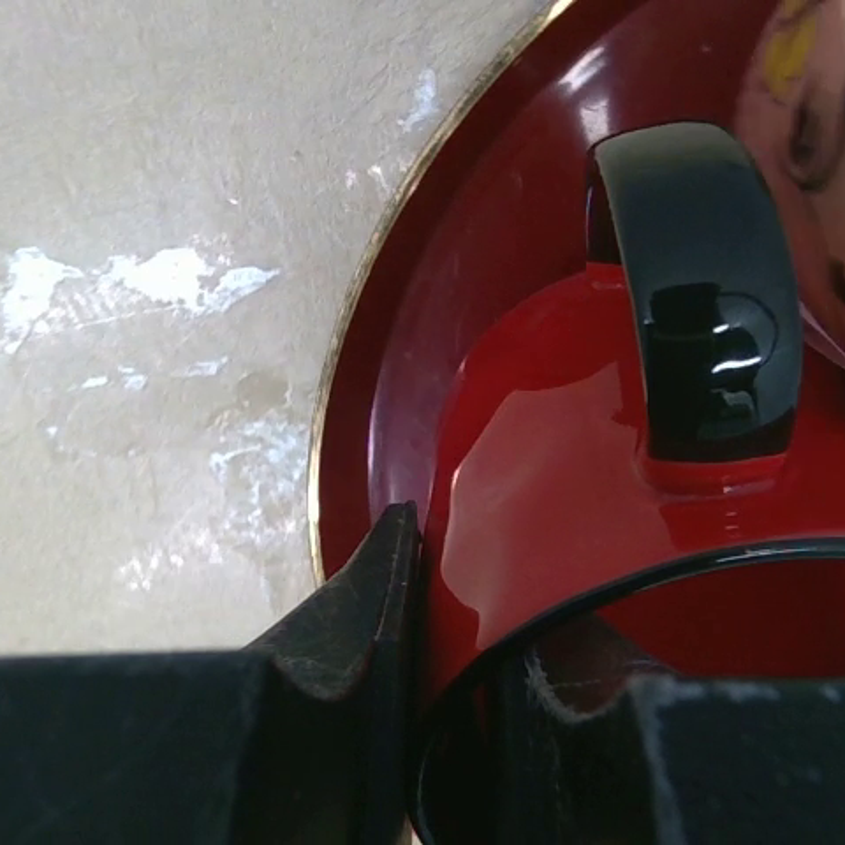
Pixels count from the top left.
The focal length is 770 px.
the glossy red mug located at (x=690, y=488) is the destination; in depth from the camera, the red plate located at (x=618, y=66) goes closer
In the camera's frame, moving the glossy red mug located at (x=690, y=488) to where the black handle located at (x=680, y=212) is takes 0.3cm to the left, 3.0cm up and 0.5cm back.
Considering only the image's vertical axis, the way the black handle lies from the red plate located at (x=618, y=66) is down.
To sit at the horizontal centre of the frame, the red plate located at (x=618, y=66) should move left.
